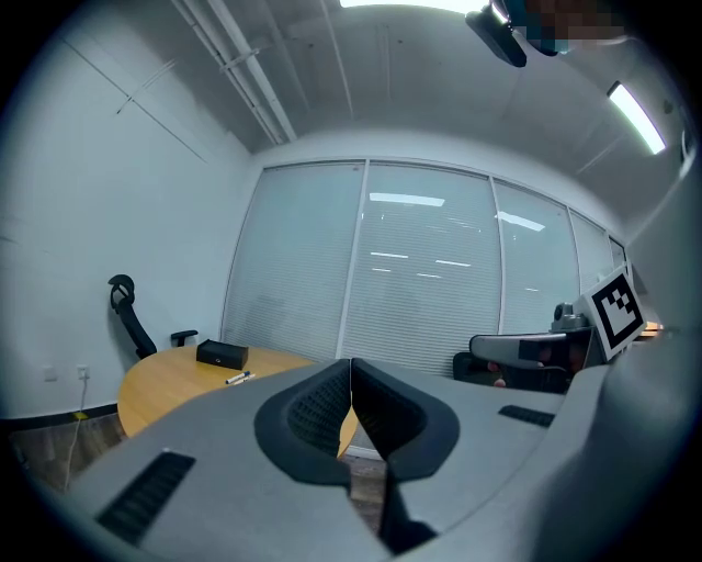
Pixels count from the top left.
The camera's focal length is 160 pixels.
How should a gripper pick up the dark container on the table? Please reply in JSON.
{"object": "dark rectangular box", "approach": "move in slowly from above", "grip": "close gently on two opposite sides", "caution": "keep it level in case there is something inside"}
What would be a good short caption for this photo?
A gripper's view of a meeting room with a rounded wooden table and glass walls.
Is the point at x=239, y=377 nearer the camera than the surface at x=252, y=288 is?
Yes
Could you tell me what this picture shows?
It is a fisheye view past a pair of dark gripper fingers into a white-walled office room with a wooden table, dark chairs and glass partitions with blinds.
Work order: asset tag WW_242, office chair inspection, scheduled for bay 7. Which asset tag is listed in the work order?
The asset tag listed is WW_242.
